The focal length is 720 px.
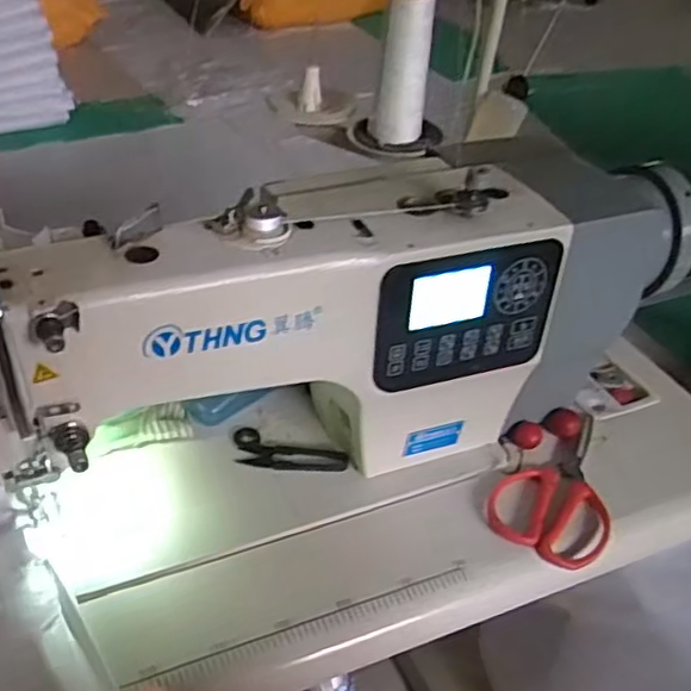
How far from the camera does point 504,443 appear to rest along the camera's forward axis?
2.273ft

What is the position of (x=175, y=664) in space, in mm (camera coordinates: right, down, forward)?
(-121, 227, 476)

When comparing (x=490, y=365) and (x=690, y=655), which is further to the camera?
(x=690, y=655)

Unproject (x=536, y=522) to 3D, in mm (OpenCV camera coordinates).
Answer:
(162, 153, 614)

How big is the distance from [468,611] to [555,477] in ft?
0.555

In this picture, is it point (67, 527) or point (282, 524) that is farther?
point (282, 524)

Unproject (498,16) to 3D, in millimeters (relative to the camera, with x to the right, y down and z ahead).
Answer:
(158, -342, 845)

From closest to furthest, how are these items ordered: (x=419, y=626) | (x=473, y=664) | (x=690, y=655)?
(x=419, y=626) < (x=690, y=655) < (x=473, y=664)

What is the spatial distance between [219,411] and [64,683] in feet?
0.938

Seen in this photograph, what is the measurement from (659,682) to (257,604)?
49.6 cm

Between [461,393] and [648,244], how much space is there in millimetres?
194

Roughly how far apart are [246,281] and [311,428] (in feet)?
0.794

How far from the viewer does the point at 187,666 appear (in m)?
0.477

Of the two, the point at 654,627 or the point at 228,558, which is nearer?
the point at 228,558

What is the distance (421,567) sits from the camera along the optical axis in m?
0.564

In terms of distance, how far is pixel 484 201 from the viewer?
543mm

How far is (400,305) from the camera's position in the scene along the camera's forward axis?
0.523 meters

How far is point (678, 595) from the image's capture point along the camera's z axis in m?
0.818

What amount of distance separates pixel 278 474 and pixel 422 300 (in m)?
0.198

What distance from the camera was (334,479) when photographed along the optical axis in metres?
0.638

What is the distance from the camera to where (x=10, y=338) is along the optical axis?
416mm

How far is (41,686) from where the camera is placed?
1.428 feet

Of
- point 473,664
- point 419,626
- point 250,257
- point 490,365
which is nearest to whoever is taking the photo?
point 250,257
